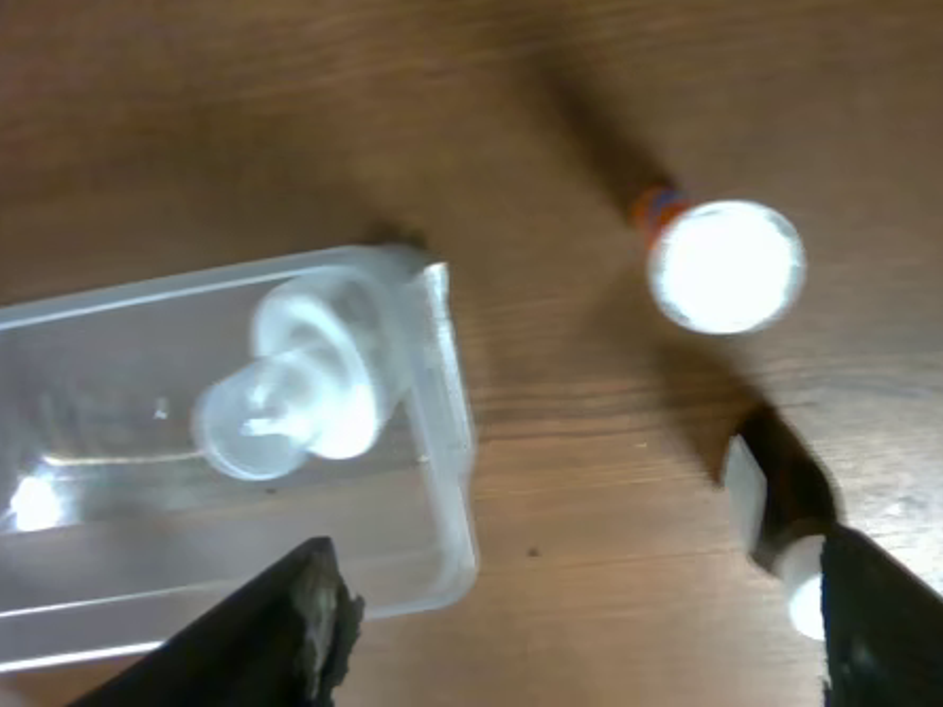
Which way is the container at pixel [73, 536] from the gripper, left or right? Hmm, left.
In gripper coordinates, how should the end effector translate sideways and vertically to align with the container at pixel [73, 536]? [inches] Shift 10.0 inches to the left and 7.0 inches down.
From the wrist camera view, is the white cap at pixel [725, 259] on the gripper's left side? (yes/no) No.
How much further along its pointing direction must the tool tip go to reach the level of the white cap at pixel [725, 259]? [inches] About 3.7 inches.
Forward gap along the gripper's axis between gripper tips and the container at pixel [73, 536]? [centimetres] Something like 20.4 centimetres.
